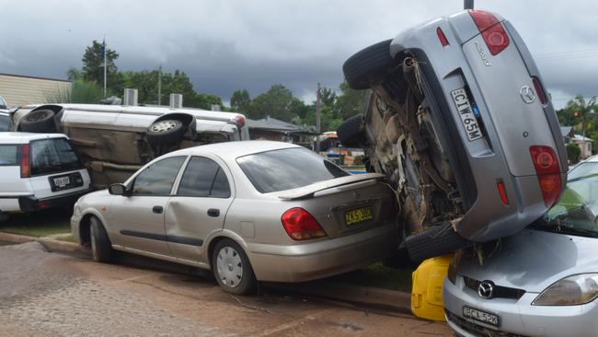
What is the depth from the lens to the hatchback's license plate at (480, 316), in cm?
382.4
